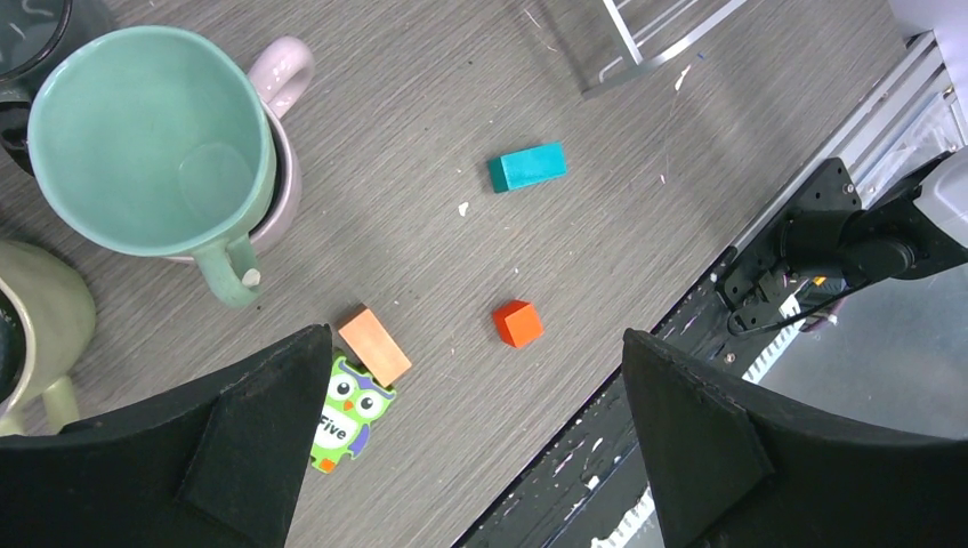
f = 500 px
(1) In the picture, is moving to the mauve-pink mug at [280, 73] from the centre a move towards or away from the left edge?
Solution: Towards
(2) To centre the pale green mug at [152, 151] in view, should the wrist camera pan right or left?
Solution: Left
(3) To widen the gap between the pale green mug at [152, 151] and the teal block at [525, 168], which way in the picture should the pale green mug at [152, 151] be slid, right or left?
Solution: Left
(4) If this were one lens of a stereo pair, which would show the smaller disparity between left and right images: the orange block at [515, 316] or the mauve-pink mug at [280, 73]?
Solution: The orange block
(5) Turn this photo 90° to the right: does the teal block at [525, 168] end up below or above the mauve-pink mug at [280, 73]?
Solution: Below
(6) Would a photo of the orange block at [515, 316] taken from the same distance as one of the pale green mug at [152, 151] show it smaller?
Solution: Yes
